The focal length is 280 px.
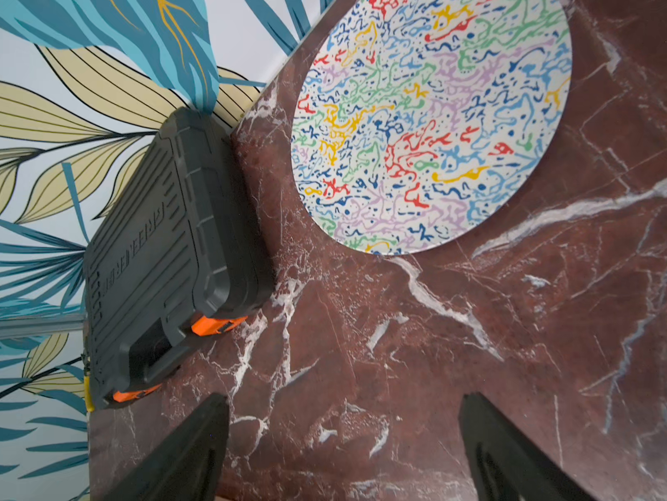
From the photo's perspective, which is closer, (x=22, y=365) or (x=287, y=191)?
(x=287, y=191)

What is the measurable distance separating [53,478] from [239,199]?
0.75m

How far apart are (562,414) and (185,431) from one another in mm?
226

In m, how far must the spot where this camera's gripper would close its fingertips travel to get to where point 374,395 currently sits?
0.18

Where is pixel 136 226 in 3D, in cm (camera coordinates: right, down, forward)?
(-27.9, -3.2, 40.9)

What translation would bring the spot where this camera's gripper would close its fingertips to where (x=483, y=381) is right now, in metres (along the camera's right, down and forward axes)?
(0.110, 0.043, 0.115)

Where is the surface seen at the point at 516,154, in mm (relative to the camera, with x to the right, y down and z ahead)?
(135, -66, 201)

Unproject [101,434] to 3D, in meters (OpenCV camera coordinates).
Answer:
(-0.477, 0.353, 0.601)

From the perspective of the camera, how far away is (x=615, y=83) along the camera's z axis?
181 millimetres

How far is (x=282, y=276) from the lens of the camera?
0.34 m

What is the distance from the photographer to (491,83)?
22.0 centimetres

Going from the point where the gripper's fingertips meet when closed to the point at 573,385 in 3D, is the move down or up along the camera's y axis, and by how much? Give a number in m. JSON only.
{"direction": "down", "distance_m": 0.033}

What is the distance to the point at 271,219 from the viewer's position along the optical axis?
362 mm

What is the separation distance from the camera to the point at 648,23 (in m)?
0.17

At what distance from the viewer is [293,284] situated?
0.33 metres

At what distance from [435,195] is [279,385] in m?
0.26

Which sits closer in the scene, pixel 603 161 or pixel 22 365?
pixel 603 161

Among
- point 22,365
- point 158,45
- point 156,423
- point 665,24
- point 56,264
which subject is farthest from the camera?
point 22,365

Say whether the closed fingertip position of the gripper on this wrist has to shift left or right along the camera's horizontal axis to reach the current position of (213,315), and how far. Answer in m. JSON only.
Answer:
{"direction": "left", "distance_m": 0.129}

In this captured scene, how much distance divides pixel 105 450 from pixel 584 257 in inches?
32.40

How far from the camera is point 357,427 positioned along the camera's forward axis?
26.9 cm

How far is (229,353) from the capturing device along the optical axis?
388mm

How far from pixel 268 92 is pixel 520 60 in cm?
30.5

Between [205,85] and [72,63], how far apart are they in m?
0.14

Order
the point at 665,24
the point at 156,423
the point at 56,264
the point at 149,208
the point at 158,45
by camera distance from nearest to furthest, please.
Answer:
1. the point at 665,24
2. the point at 158,45
3. the point at 149,208
4. the point at 156,423
5. the point at 56,264

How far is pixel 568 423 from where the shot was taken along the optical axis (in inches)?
7.11

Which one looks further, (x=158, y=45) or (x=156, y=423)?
(x=156, y=423)
